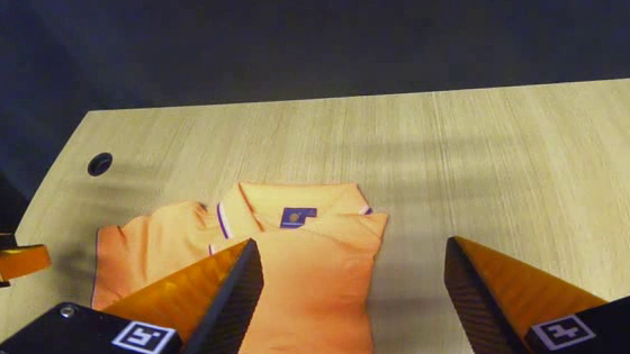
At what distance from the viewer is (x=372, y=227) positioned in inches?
15.07

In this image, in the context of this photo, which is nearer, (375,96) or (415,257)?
(415,257)

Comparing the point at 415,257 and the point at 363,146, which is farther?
the point at 363,146

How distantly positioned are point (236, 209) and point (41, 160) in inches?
18.27

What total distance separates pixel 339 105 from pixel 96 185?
424 millimetres

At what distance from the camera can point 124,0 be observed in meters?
0.366

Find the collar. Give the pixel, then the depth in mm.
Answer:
(294,196), 437 mm

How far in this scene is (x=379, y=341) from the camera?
0.314 meters

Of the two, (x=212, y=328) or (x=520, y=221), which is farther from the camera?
(x=520, y=221)

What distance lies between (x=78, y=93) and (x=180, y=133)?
24.1 centimetres

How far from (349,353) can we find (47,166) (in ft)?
2.054

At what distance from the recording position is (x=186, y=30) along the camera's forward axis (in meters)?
0.416

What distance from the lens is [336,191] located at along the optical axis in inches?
16.69

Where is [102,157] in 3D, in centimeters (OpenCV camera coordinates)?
(-37.1, -1.7, 55.6)

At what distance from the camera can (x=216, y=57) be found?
0.462 metres

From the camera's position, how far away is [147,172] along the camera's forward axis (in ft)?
1.696

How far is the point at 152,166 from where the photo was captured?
1.719ft

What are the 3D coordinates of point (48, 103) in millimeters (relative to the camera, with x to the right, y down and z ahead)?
(-515, -120, 543)

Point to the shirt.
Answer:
(285,315)
